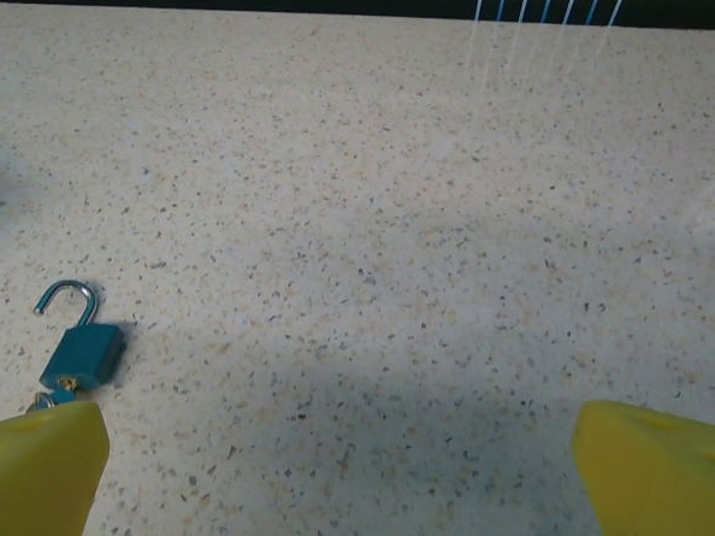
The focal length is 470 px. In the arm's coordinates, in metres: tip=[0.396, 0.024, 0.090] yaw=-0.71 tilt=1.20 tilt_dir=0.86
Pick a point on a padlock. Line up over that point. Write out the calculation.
Padlock: at (81, 353)
Spot straight below the gripper: (340, 524)
Offset right in the picture ≈ -0.100 m
Offset up in the picture ≈ 0.058 m
Picture right, in the arm's axes = (cos(yaw), sin(yaw)) = (cos(-0.71), sin(-0.71)) = (0.758, -0.652)
Picture up, in the arm's axes = (-sin(yaw), cos(yaw)) = (0.652, 0.758)
Move = offset right × picture right + offset up × picture up = -0.100 × (0.758, -0.652) + 0.058 × (0.652, 0.758) = (-0.038, 0.109) m
Goal = tip + move = (0.396, 0.024) + (-0.038, 0.109) = (0.358, 0.133) m
Distance to move = √((-0.038)² + 0.109²) = 0.115 m
Lined up before moving (within 0.02 m)? 0.115 ≥ 0.02, so no
